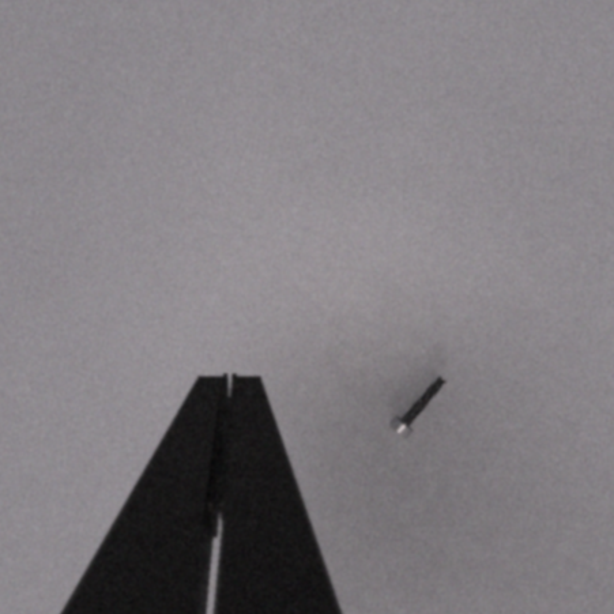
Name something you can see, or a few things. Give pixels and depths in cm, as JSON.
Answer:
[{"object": "bolt", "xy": [415, 409], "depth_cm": 25.1}]

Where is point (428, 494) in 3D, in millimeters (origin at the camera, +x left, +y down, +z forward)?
(-63, 98, 260)

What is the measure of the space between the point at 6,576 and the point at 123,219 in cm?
22.7

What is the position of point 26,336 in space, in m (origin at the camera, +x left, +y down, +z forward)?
(0.167, 0.018, 0.282)

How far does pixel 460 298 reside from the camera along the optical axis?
0.255 m

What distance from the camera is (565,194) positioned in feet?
0.814

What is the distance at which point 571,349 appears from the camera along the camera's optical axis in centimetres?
25.0

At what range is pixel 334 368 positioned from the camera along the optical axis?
263 millimetres

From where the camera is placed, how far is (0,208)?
281 mm

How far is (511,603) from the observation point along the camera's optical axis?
25.7cm

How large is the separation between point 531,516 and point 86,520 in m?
0.245

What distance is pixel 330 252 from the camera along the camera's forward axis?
261mm

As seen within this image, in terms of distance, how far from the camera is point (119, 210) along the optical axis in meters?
0.273
